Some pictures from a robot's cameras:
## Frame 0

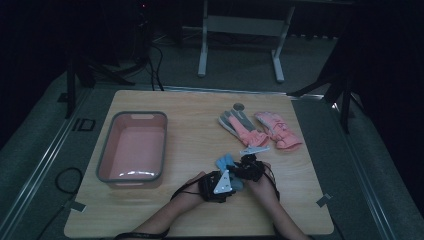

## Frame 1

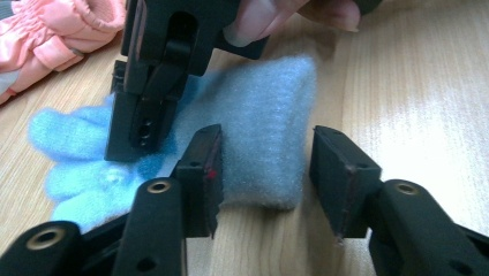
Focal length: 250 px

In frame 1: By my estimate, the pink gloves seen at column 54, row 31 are 0.172 metres from the camera.
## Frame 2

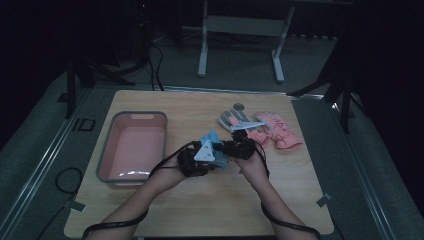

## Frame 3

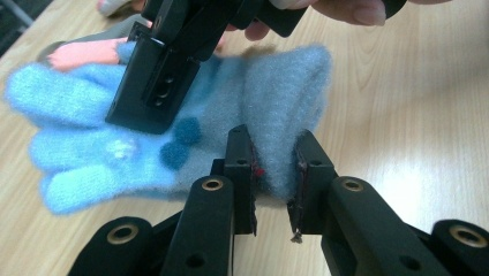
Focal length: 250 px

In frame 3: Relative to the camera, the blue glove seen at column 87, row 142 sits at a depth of 0.108 metres.
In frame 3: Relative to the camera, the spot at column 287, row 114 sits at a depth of 0.089 metres.
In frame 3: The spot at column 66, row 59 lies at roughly 0.236 metres from the camera.
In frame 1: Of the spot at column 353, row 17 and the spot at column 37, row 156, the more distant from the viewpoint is the spot at column 37, row 156.
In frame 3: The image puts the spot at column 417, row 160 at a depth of 0.196 metres.
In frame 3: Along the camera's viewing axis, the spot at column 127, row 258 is 0.050 metres out.
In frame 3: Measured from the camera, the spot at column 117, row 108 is 0.098 metres away.
